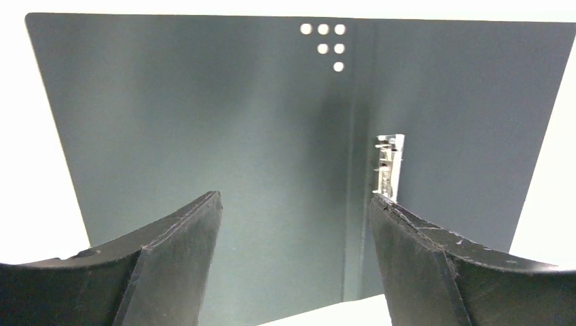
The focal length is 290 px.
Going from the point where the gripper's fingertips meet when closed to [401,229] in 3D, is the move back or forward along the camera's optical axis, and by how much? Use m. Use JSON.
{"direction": "back", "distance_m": 0.046}

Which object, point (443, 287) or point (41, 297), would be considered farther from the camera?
point (443, 287)

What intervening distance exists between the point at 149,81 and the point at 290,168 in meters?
0.135

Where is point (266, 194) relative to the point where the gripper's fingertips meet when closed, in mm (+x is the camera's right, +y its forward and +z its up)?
(-25, 126, -10)

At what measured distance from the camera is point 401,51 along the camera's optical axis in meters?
0.265

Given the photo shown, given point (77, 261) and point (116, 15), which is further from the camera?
point (116, 15)

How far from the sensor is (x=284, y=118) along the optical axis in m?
0.256

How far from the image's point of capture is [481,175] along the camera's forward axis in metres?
0.346

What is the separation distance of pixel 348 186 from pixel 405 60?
0.131 m

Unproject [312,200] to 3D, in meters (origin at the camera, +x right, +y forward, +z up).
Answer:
(0.019, 0.291, -0.037)

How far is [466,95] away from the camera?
0.987 ft

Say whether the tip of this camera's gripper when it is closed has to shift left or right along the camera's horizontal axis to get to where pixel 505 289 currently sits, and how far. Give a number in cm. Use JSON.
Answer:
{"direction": "right", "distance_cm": 3.9}

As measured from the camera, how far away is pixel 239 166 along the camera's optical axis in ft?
0.848

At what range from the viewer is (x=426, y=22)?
26.2 cm

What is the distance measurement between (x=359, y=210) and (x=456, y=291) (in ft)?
0.810

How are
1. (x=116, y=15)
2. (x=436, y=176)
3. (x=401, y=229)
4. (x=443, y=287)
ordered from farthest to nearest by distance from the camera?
(x=436, y=176), (x=116, y=15), (x=401, y=229), (x=443, y=287)

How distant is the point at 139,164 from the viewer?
235mm

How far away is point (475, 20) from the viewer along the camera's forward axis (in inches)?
10.83

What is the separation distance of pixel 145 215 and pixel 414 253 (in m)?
0.229

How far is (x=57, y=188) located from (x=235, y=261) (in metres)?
0.162

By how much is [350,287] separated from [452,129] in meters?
0.212

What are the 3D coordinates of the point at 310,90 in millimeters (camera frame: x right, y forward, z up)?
(15, 254, 62)

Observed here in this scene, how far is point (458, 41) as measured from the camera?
27.7 cm

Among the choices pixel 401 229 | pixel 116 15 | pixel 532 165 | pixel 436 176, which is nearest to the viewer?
pixel 401 229

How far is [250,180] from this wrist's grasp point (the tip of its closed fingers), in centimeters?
12.3

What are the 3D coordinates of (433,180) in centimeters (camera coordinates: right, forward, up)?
(15.7, 32.7, -2.0)

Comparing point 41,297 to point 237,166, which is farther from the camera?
point 237,166
